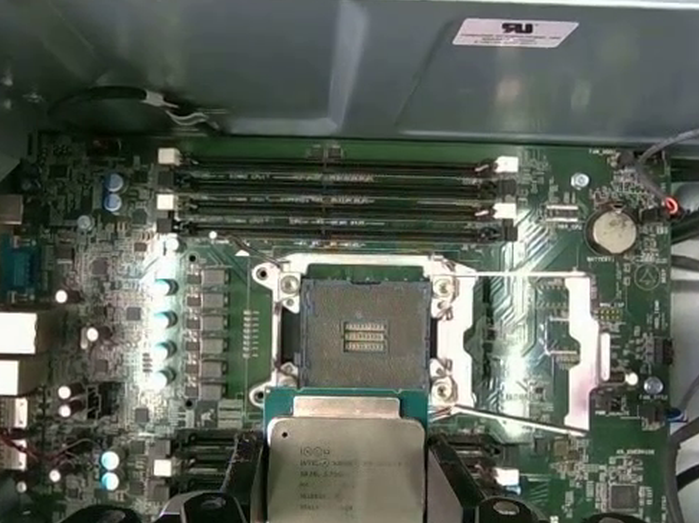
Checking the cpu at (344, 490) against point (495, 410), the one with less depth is the cpu at (344, 490).
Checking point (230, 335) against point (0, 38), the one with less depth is point (0, 38).
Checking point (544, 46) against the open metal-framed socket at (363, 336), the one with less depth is point (544, 46).
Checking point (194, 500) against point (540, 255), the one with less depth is point (194, 500).
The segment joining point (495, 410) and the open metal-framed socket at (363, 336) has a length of 7 cm.
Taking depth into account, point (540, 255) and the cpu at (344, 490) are 16 cm apart.
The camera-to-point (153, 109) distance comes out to 23 cm.
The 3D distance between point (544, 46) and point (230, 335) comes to 17 cm.
